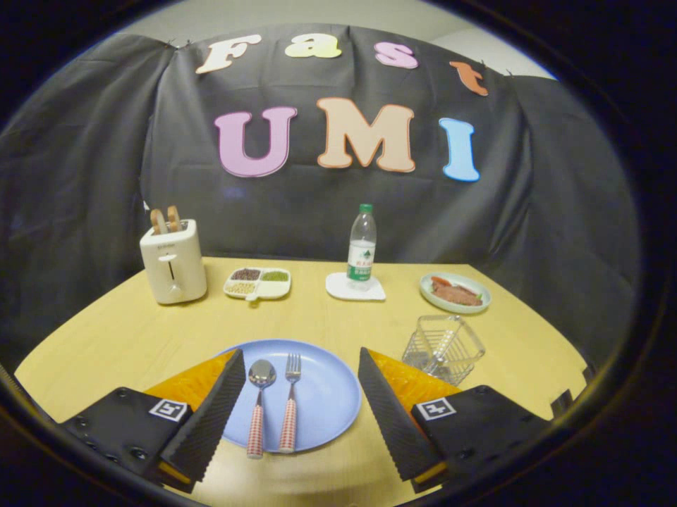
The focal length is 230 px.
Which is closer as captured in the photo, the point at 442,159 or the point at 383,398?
the point at 383,398

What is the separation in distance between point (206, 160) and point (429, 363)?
0.90 m

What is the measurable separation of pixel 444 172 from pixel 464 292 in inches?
21.02

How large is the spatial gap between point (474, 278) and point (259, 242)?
30.31 inches

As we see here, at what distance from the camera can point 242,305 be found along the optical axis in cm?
43.8

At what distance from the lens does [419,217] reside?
81.5 centimetres

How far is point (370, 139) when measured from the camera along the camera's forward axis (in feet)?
2.34

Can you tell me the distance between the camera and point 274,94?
2.029 ft

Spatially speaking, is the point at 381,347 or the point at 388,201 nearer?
the point at 381,347

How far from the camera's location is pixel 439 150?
73.5 cm

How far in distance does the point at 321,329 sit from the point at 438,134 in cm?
86.3

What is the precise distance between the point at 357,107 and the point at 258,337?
854 millimetres

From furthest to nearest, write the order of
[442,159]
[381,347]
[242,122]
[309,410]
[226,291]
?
[442,159] > [242,122] > [226,291] > [381,347] > [309,410]

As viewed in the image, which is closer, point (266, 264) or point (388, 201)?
point (266, 264)

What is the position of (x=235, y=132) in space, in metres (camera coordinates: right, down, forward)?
(-0.343, -0.505, 0.654)

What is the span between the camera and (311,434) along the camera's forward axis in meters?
0.17

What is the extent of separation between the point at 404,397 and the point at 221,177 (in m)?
0.85

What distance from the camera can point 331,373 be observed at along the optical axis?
27.5 cm

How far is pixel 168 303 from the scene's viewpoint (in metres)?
0.40

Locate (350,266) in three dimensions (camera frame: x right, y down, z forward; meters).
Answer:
(0.030, 0.035, 0.553)

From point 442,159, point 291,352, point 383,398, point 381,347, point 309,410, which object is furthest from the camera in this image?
point 442,159

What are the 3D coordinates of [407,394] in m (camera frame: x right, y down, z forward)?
(0.035, 0.074, 0.085)

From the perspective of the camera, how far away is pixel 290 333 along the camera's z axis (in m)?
0.38
